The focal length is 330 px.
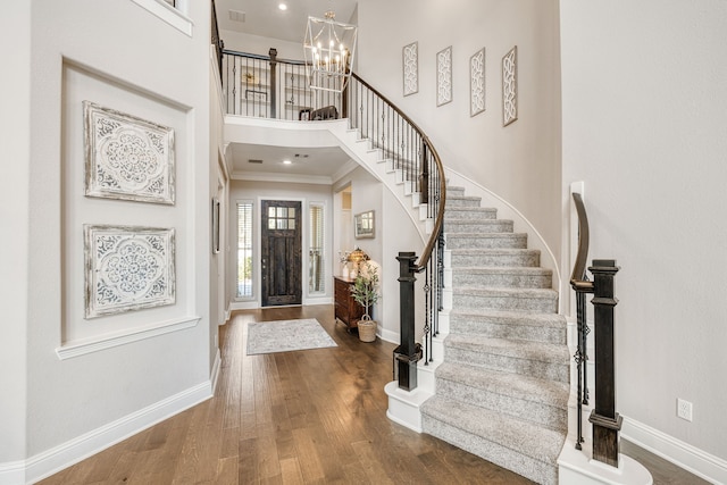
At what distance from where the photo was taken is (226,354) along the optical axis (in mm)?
4141

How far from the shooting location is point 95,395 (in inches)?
88.0

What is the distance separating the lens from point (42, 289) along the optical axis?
6.49 ft

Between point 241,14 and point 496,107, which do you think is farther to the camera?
point 241,14

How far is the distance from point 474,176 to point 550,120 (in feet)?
4.26

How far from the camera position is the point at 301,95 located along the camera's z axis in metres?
7.75

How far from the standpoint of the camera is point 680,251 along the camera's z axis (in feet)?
6.62

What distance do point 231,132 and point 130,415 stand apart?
3839 millimetres

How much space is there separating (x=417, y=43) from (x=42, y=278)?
5618 millimetres

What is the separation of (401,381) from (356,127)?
13.7 ft

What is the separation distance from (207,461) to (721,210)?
3359mm

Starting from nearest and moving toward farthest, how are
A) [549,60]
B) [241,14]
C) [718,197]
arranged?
[718,197]
[549,60]
[241,14]

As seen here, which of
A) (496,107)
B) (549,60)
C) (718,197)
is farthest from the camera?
(496,107)

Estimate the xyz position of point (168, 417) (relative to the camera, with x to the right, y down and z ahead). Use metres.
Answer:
(-1.53, 1.38, 2.62)

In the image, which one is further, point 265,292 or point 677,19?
point 265,292

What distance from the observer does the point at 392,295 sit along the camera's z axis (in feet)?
15.6

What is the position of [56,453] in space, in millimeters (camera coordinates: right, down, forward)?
(-1862, 1280, 2021)

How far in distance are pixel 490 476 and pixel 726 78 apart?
2592 mm

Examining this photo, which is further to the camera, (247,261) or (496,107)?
(247,261)

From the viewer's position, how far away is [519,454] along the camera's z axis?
6.41ft

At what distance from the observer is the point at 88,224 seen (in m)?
2.25

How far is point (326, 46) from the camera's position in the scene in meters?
7.32

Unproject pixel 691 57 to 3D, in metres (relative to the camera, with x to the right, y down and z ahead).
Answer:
(1.95, -1.10, 1.98)
